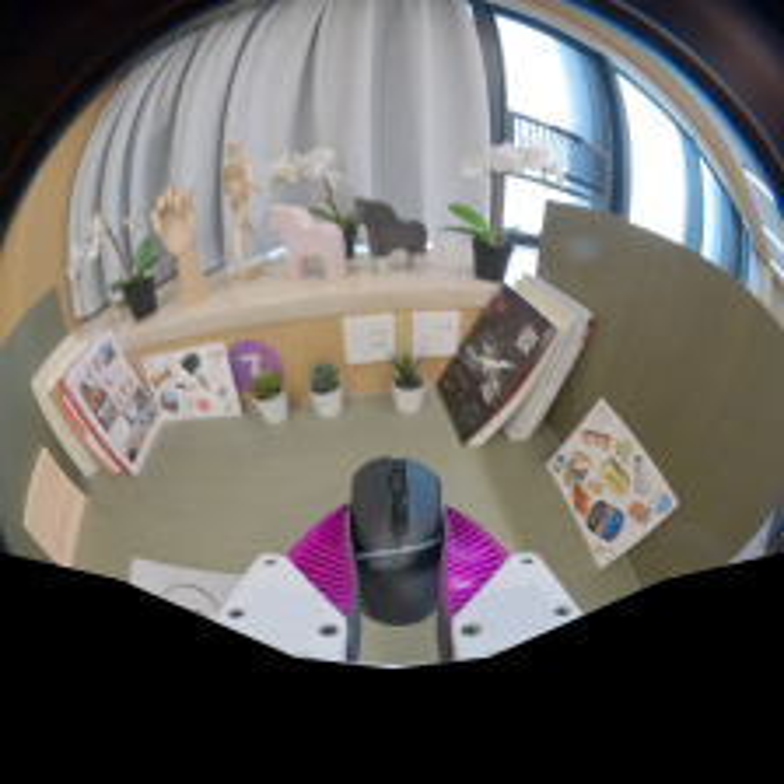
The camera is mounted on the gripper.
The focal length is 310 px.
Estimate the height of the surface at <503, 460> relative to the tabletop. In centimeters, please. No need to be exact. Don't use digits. zero centimetres
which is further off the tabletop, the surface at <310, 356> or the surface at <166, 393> the surface at <310, 356>
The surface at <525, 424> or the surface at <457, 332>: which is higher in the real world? the surface at <457, 332>
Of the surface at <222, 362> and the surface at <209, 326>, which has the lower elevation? the surface at <222, 362>
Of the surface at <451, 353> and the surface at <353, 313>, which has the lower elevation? the surface at <451, 353>
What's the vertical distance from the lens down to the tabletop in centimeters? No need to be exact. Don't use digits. thirty-seven centimetres
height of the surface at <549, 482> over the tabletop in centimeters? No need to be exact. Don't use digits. zero centimetres
